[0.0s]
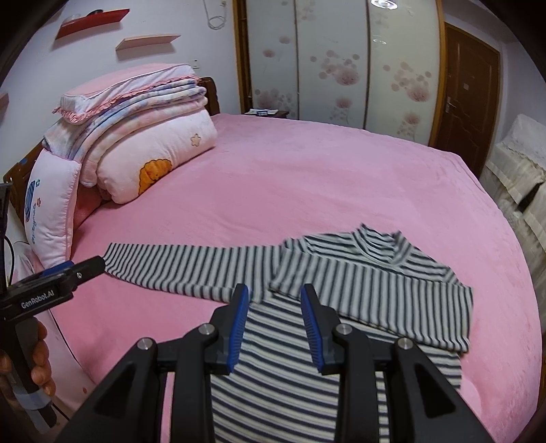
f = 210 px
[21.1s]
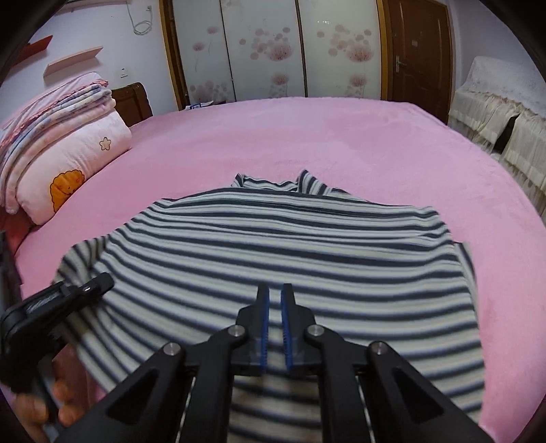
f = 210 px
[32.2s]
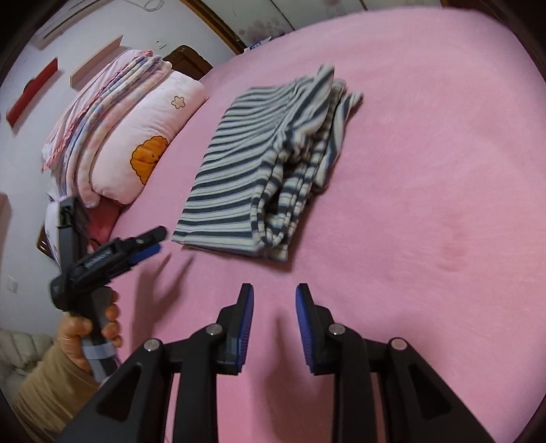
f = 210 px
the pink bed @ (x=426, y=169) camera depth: 12.6 centimeters.
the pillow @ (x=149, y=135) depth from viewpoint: 57.8 centimeters.
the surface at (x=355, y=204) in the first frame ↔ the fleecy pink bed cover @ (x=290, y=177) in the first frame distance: 25.0 centimeters.
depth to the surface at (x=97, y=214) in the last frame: 57.1 centimeters.
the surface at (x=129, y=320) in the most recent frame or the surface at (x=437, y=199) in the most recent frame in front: The surface at (x=437, y=199) in the most recent frame.
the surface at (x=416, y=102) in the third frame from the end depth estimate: 132.8 centimeters.
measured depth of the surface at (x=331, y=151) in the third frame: 18.3 centimeters.
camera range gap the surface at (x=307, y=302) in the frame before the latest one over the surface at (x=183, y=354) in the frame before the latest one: 10.3 centimeters.
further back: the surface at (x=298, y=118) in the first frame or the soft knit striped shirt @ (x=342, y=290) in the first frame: The surface at (x=298, y=118) in the first frame.
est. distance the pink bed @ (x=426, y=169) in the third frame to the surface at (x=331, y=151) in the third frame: 9.0 centimeters.
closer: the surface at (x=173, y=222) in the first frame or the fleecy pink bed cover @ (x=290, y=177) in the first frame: The surface at (x=173, y=222) in the first frame.
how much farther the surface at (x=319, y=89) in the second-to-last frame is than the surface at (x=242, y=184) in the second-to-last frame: 123.3 centimeters.
